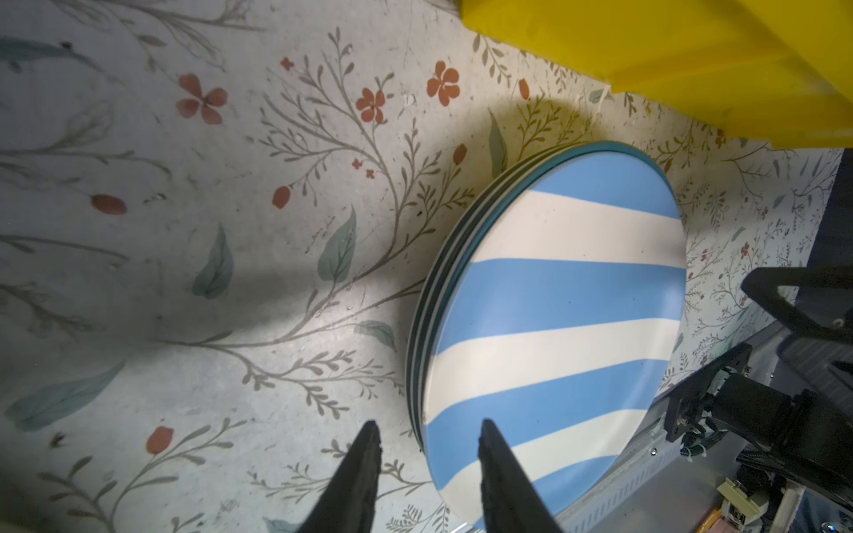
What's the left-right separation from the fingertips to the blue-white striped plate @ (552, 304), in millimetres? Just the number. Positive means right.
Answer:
68
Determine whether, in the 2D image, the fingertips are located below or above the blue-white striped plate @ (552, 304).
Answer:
below
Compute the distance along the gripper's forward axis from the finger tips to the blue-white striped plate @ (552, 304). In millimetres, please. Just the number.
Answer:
72
